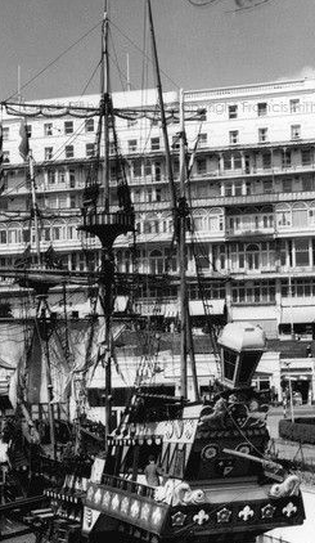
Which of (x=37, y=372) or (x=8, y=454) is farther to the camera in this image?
(x=37, y=372)

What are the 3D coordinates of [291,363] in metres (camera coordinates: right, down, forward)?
(9.76, 6.72, 76.28)

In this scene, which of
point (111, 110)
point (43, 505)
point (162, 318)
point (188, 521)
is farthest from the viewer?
point (162, 318)

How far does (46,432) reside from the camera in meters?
53.2

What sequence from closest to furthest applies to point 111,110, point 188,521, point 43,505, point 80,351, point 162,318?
point 188,521 < point 43,505 < point 111,110 < point 80,351 < point 162,318

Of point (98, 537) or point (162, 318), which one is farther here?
point (162, 318)

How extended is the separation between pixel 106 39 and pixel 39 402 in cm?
1869

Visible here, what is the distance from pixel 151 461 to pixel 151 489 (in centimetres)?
167

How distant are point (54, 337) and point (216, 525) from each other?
28.7m

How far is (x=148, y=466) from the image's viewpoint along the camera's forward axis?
31505 mm

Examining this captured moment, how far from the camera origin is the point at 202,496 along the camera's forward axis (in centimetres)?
2912

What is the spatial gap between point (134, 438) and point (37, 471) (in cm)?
1072

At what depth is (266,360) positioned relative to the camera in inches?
2999

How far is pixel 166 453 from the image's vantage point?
31877 mm

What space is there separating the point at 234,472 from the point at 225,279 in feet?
82.3

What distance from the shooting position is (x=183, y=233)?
45856 millimetres

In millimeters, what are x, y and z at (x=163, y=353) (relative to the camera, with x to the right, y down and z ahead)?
(483, 6145, 78418)

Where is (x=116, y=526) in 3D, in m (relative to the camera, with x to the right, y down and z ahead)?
(-1.31, 8.14, 33.17)

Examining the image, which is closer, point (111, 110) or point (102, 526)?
point (102, 526)

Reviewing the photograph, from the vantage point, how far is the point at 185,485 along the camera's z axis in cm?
2898

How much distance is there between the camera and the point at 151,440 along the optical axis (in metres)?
33.2

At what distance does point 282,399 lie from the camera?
73.3m

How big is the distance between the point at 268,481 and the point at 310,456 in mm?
14448
